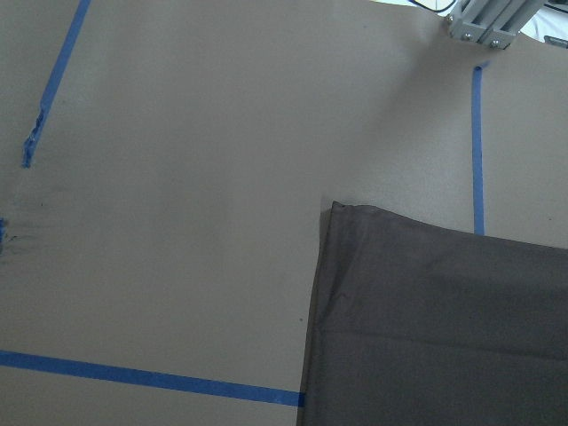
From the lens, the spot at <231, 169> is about 36.4 cm away.
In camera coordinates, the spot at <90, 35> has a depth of 38.5 cm.
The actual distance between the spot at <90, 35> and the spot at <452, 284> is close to 39.9 cm.
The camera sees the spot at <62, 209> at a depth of 33.2 cm.
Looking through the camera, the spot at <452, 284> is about 35.9 cm away.
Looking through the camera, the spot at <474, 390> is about 33.2 cm away.
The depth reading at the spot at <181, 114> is 37.3 cm.
